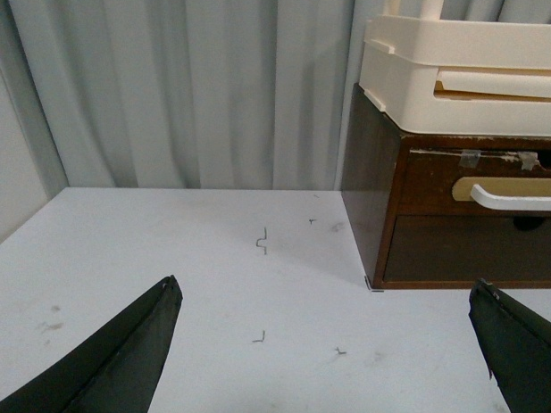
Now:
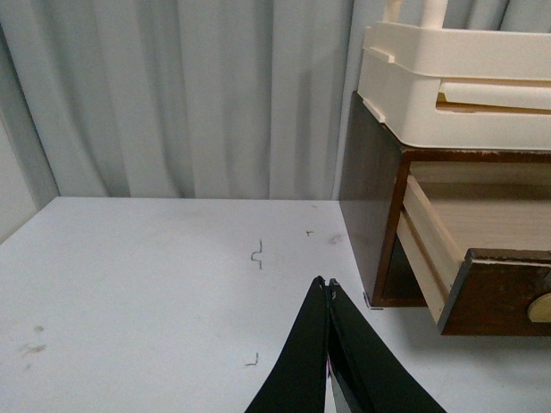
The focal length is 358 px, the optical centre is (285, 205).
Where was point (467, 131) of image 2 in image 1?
[463, 118]
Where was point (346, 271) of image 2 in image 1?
[347, 256]
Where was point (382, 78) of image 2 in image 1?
[383, 69]
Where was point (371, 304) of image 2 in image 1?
[372, 286]
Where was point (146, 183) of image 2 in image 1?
[154, 174]
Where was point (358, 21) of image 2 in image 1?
[360, 15]
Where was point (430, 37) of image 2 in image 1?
[429, 28]
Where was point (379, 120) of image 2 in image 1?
[380, 109]
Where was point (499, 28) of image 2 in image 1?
[497, 20]
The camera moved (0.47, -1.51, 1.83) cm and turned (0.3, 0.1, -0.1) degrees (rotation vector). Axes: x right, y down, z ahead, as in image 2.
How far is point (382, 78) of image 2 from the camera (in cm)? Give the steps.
Match in image 1: (383, 69)
Lens distortion: small
Without the rotation = (383, 69) rotated by (-0.3, -0.1, 0.1) degrees = (382, 71)
Shift in y = 71 - 78 = -7 px, too small to triangulate
Estimated depth ≈ 41.8 cm
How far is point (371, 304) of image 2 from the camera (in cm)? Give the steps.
Match in image 1: (372, 286)
Lens distortion: small
Without the rotation = (372, 286) rotated by (-0.3, -0.1, 0.1) degrees = (371, 288)
Shift in y = 288 - 304 = -16 px
Pixels from centre = 288 - 205 = 83 px
Depth = (focal length × move down - pixels from centre × move ahead) / shift = (358 × (-1.51) - 83 × 1.83) / (-16) = (-540.58 - 151.89) / (-16) = -692.47 / (-16) = 43.3 cm
